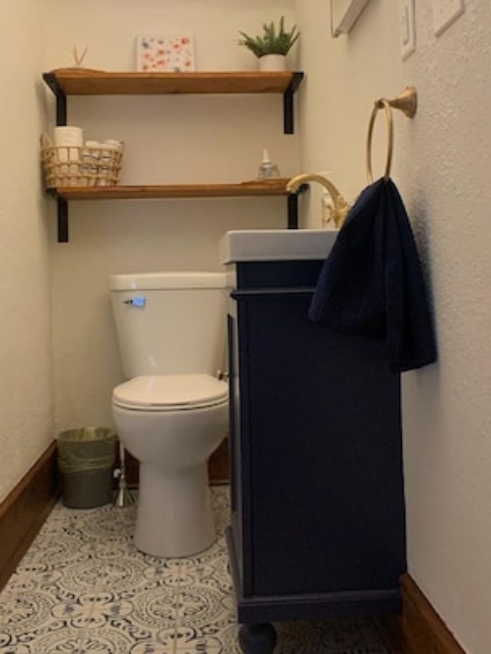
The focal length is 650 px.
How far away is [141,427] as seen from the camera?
5.97 feet

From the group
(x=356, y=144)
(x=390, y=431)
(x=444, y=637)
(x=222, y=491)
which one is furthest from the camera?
(x=222, y=491)

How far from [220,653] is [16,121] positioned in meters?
1.55

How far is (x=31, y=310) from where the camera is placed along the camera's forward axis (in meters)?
2.14

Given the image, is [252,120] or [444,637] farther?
[252,120]

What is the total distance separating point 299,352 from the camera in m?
1.32

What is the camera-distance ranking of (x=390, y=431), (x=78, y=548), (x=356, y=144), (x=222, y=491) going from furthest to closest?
1. (x=222, y=491)
2. (x=78, y=548)
3. (x=356, y=144)
4. (x=390, y=431)

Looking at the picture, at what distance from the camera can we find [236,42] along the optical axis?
2.49 metres

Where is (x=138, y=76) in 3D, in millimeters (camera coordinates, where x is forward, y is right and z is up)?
(2285, -395, 923)

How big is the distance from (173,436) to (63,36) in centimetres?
162

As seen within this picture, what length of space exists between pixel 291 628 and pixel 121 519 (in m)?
0.84

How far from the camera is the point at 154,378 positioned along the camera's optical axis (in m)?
2.11

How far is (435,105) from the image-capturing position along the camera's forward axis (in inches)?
42.4

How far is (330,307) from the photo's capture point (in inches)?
47.2

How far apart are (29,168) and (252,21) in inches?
42.8

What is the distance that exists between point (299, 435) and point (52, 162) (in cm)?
142

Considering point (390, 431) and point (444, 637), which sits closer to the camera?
point (444, 637)

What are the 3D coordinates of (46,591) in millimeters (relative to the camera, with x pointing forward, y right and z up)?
(1722, -499, -647)

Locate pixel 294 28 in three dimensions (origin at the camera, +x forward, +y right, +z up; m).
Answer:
(2.43, 0.19, 1.18)

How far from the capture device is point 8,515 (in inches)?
70.3

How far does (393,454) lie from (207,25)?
6.18 ft

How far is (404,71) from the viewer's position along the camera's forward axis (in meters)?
1.22
